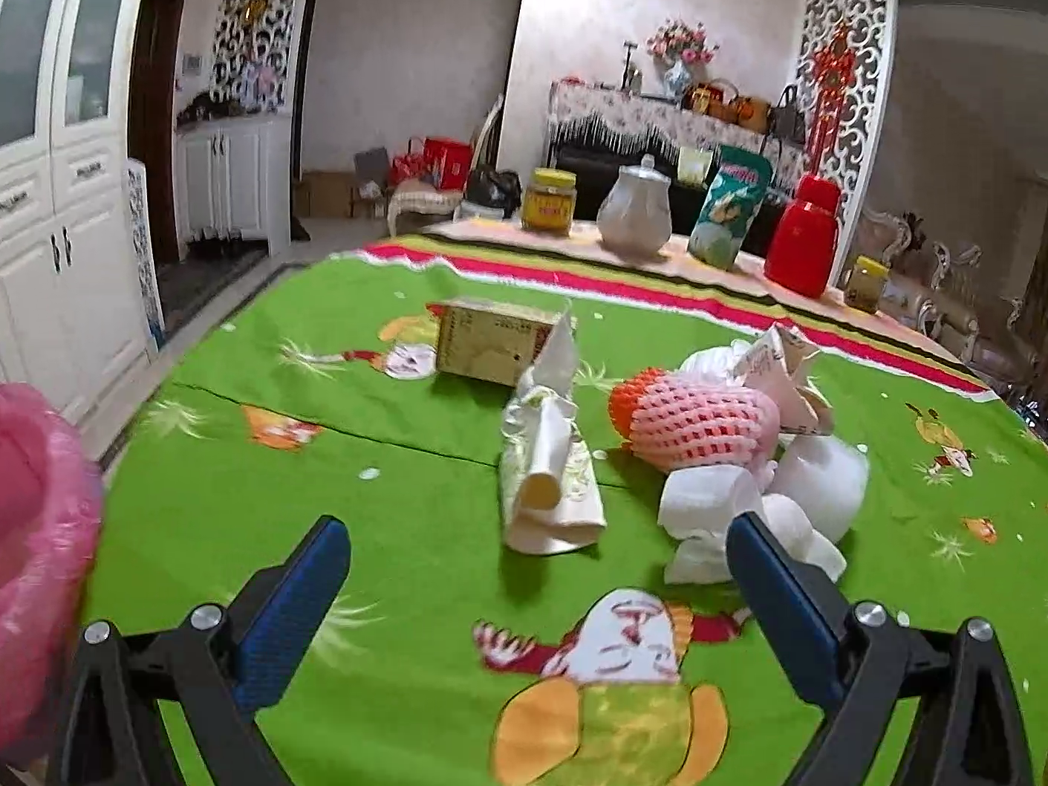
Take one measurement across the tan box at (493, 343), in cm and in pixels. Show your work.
True size ≈ 5.8 cm
Edge pixels: (485, 380), (502, 303)
Apparent size = sqrt((502 - 485)^2 + (380 - 303)^2) = 79 px
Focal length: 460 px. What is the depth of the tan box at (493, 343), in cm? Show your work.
Depth = focal length * true size / apparent size = 460 * 5.8 / 79 = 33.8 cm
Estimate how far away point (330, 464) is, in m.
0.251
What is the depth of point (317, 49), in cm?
277.0
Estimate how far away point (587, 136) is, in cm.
212.2
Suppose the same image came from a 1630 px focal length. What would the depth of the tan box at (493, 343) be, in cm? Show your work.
Depth = focal length * true size / apparent size = 1630 * 5.8 / 79 = 119.7 cm
